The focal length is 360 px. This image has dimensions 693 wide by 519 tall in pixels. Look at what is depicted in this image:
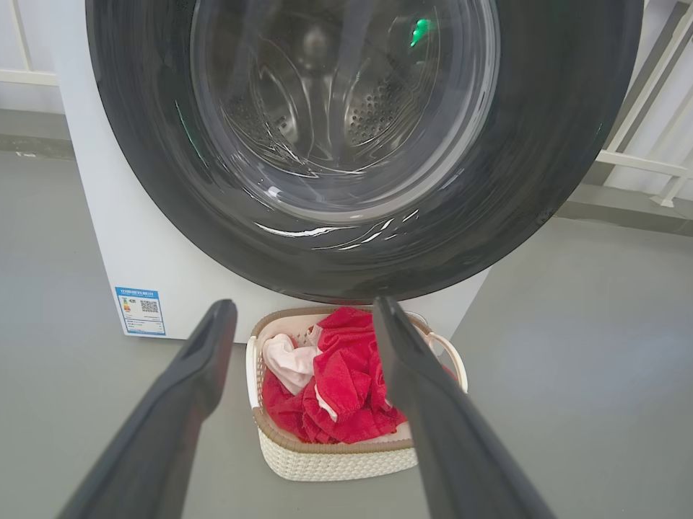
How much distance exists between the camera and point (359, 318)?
57.0cm

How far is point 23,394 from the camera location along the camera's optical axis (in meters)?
0.449

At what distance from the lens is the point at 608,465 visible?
2.028 feet

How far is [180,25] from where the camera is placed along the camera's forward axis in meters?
0.327

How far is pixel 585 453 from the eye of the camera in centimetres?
63.0

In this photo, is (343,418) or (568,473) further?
(568,473)

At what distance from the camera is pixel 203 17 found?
33.1 cm

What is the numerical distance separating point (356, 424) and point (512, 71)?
18.01 inches

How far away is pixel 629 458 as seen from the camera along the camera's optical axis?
642 mm

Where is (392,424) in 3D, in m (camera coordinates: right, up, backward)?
(0.061, -0.225, -0.493)

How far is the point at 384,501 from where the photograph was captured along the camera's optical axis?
488 millimetres

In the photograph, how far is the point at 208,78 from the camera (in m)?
0.370

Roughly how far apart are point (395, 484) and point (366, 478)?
0.137ft

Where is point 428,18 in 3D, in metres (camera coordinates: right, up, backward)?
(0.091, 0.268, -0.390)

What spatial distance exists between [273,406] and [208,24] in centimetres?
49.6

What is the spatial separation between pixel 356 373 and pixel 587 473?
42.5 cm

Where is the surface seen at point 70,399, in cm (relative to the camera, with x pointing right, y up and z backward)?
(-40.3, -20.8, -46.5)

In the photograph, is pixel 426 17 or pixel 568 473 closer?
pixel 426 17

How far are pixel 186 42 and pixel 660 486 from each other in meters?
0.940

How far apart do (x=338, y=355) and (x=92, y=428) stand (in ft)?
1.174
